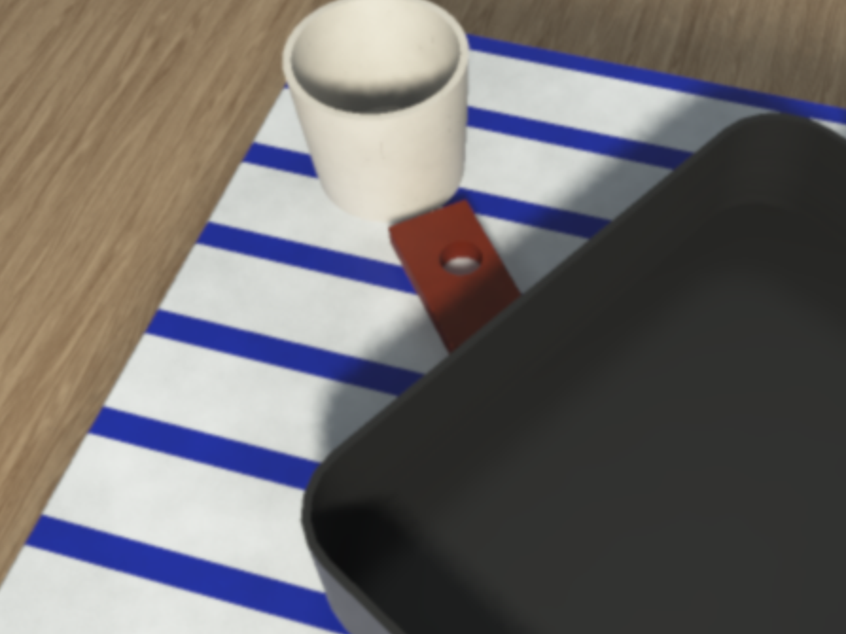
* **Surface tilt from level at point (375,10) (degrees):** 87
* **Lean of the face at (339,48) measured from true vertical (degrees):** 4
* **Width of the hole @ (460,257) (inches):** 0.8
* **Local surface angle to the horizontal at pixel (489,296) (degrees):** 0
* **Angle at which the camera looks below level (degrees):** 53
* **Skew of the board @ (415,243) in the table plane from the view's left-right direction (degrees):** 68
